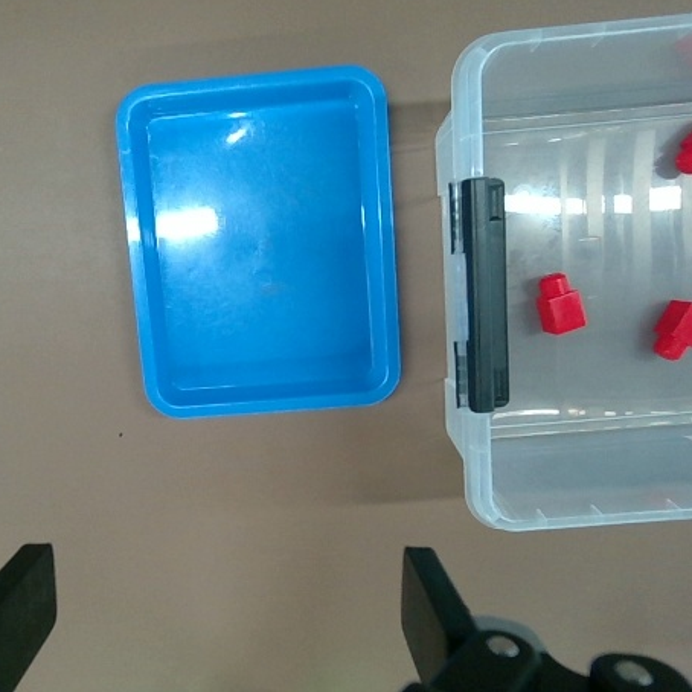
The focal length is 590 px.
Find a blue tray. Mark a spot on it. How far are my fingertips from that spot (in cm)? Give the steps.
Where the fingertips would meet: pixel (228, 582), depth ≈ 16.4 cm
Blue tray: pixel (258, 192), depth ≈ 60.9 cm
Forward = object depth - fingertip depth = 60.9 - 16.4 = 44.5 cm
Right of the fingertips ≈ 0.3 cm
Down from the fingertips ≈ -23.3 cm
Straight-line distance = √(forward² + right² + down²) = √(44.5² + 0.3² + (-23.3)²) = 50.2 cm
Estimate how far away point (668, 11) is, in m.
0.57
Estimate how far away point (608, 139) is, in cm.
58.8
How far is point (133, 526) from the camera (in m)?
0.67
